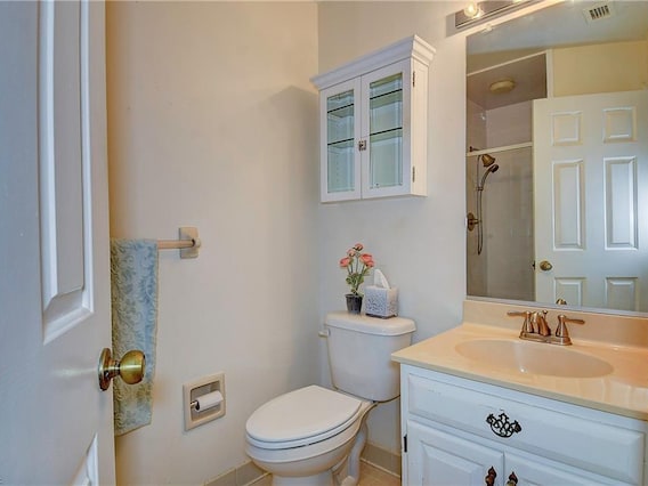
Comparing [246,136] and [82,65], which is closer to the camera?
[82,65]

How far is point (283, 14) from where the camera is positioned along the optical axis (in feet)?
6.03

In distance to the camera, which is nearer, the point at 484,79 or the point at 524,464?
the point at 524,464

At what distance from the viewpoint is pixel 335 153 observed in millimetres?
1826

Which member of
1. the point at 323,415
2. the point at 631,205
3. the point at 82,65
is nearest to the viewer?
the point at 82,65

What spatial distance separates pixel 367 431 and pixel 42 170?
5.99ft

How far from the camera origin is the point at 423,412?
109cm

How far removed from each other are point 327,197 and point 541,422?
124 centimetres

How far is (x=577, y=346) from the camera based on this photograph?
1.18 metres

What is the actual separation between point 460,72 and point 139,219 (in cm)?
139

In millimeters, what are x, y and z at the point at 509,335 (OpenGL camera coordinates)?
(681, -342, -1314)

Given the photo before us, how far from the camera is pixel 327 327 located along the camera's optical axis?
1680mm

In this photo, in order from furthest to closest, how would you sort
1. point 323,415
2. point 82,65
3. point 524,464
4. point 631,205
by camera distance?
1. point 323,415
2. point 631,205
3. point 524,464
4. point 82,65

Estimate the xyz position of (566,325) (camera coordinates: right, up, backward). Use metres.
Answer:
(0.84, -0.29, -1.24)

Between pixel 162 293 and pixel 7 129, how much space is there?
3.86 feet

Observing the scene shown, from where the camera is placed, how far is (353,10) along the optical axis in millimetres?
1845

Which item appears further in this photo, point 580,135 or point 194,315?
point 194,315

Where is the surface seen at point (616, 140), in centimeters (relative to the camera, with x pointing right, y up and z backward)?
(94, 33, -115)

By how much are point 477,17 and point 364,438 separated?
6.05 ft

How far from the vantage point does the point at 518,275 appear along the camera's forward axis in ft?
4.49

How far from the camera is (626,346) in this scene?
1.13 m

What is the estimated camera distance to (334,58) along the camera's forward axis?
1.95 m

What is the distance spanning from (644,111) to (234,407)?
74.1 inches
